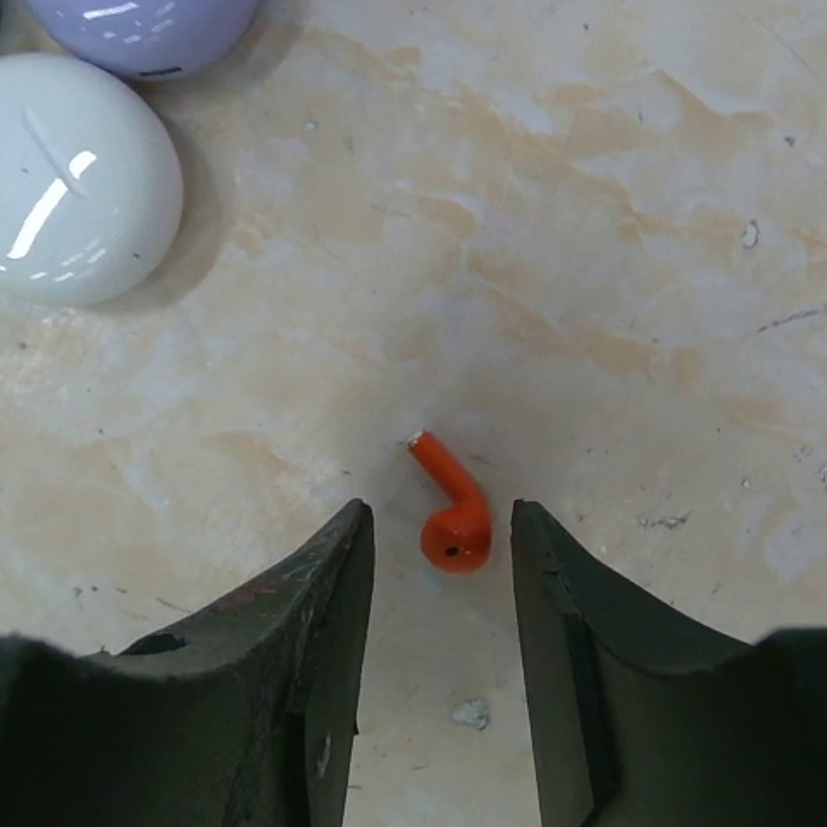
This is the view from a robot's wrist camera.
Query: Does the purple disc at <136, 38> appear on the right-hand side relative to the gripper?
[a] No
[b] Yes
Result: [a] No
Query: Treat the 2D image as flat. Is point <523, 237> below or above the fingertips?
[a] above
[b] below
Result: [a] above
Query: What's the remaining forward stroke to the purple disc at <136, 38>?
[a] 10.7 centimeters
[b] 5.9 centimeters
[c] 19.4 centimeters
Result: [b] 5.9 centimeters
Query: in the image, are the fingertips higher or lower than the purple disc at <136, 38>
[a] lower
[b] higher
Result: [a] lower
